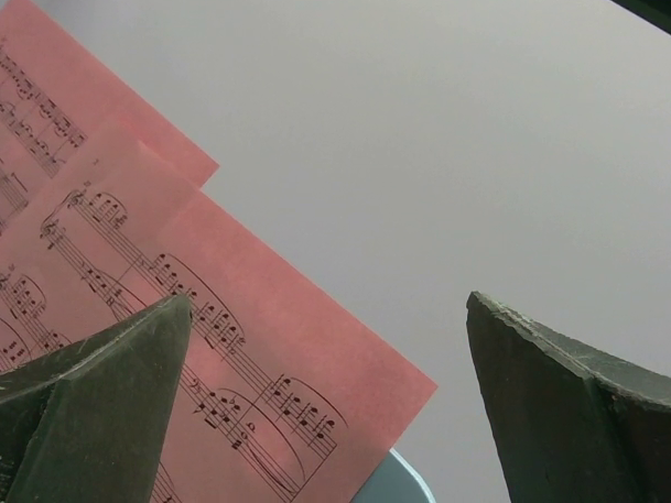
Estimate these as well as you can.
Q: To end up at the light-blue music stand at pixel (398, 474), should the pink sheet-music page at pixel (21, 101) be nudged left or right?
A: Right.
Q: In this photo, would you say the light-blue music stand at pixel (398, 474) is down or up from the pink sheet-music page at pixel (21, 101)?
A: Down.
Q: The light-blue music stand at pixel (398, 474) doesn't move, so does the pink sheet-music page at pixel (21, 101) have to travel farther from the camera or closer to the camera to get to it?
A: Closer.
